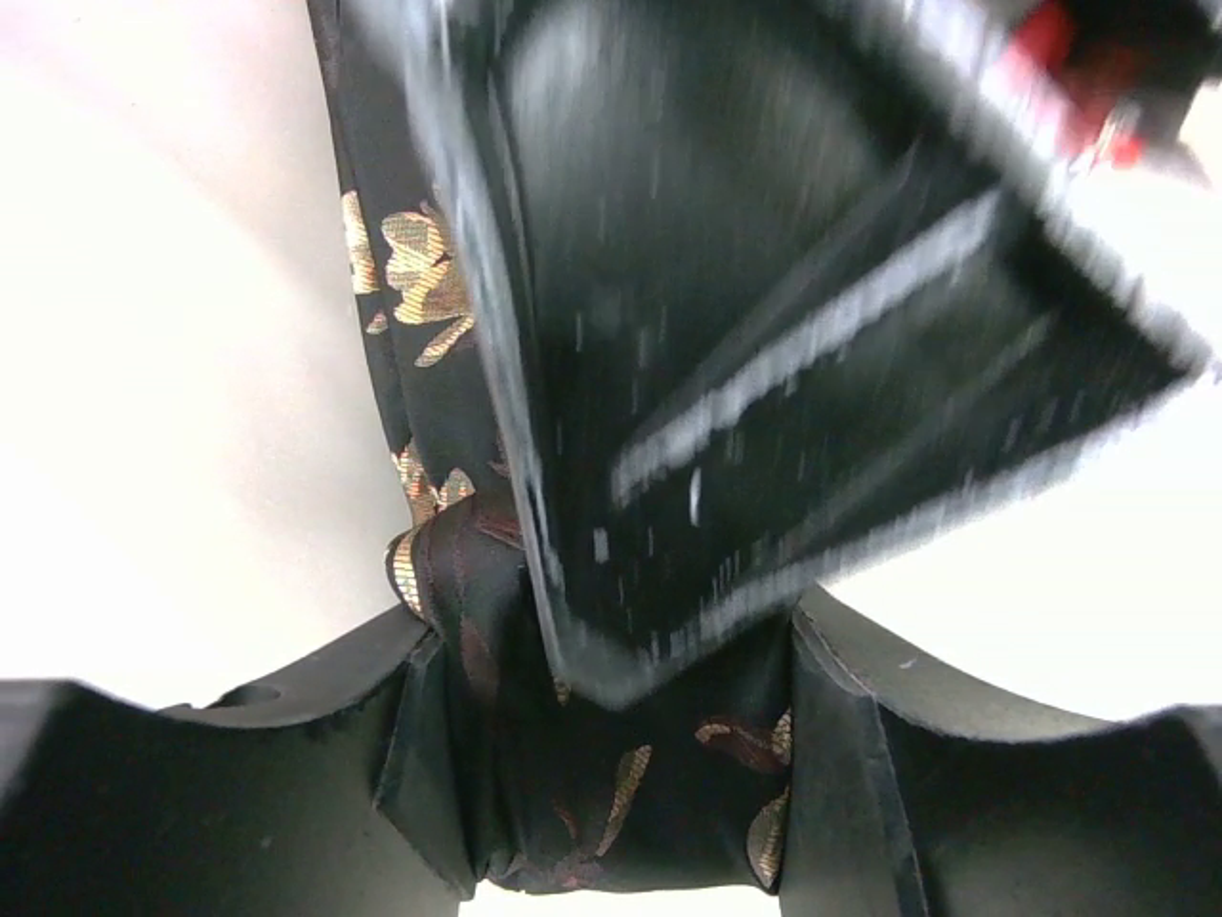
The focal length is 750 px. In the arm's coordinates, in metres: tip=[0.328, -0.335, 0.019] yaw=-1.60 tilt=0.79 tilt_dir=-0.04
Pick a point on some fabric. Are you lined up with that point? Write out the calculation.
Fabric: at (663, 793)
Spot straight below the gripper: (625, 555)
Error right in the image: about 0.005 m
Error up in the image: about -0.025 m
Image right, in the arm's axes = (cos(yaw), sin(yaw)) = (cos(-1.60), sin(-1.60)) = (-0.029, -1.000)
Image up, in the arm's axes = (-sin(yaw), cos(yaw)) = (1.000, -0.029)
Move = error right * image right + error up * image up = 0.005 * (-0.029, -1.000) + (-0.025) * (1.000, -0.029) = (-0.025, -0.004) m
Goal = tip + move = (0.328, -0.335) + (-0.025, -0.004) = (0.303, -0.339) m
Distance to move = sqrt((-0.025)^2 + (-0.004)^2) = 0.025 m
Lined up (within 0.02 m)? 0.025 >= 0.02, so no
